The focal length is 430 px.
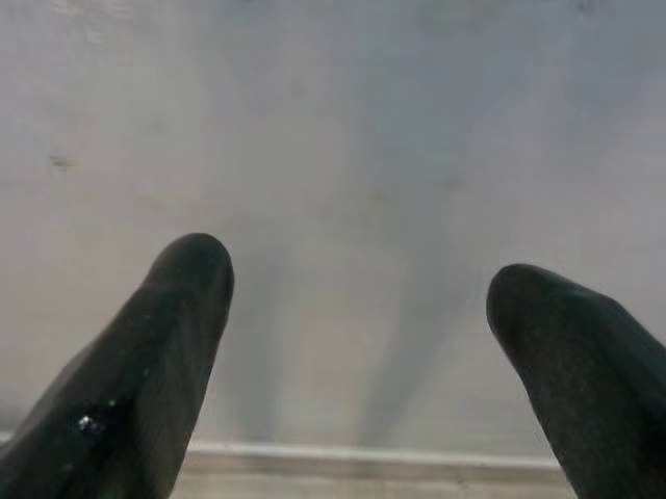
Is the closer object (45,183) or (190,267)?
(190,267)

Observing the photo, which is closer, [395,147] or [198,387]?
[198,387]

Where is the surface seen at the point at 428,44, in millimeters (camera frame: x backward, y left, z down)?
(-376, -82, -184)

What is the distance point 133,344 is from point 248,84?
14.79 inches

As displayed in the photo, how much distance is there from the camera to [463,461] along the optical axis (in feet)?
2.85

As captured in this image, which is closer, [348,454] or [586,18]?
[586,18]

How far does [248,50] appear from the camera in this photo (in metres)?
0.38

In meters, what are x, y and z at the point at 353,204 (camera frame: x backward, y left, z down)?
(-0.480, -0.019, -0.052)

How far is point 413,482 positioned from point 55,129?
889mm

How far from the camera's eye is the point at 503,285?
0.330 ft

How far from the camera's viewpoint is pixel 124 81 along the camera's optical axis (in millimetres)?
390

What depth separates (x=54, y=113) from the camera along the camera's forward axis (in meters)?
0.41

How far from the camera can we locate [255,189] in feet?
1.52

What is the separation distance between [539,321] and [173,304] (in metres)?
0.07

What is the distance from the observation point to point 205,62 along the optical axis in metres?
0.38

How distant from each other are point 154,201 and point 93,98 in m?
0.12

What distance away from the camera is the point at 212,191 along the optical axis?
46.5 cm

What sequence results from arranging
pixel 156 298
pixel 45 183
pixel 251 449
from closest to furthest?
pixel 156 298 < pixel 45 183 < pixel 251 449

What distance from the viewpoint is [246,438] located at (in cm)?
81.5

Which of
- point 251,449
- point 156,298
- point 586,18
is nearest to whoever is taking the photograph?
point 156,298

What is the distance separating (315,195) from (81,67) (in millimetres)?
250

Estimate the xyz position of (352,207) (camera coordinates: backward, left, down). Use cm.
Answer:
(-48.2, -1.8, -4.8)

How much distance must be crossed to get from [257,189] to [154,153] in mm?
111
